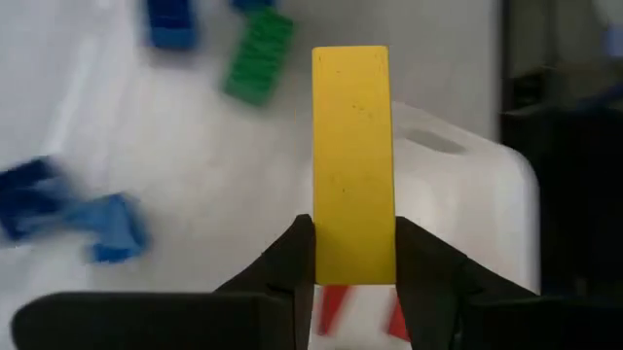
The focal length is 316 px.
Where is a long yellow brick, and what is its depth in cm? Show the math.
Position in the image: (353, 156)
Edges: (352, 46), (355, 285)
Apparent size = √((355 − 352)² + (285 − 46)²) = 239 px
True size ≈ 7.4 cm
Distance from the camera = focal length × true size / apparent size = 316 × 7.4 / 239 = 9.8 cm
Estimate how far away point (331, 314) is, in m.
0.201
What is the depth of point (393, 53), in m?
0.291
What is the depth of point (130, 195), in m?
0.180
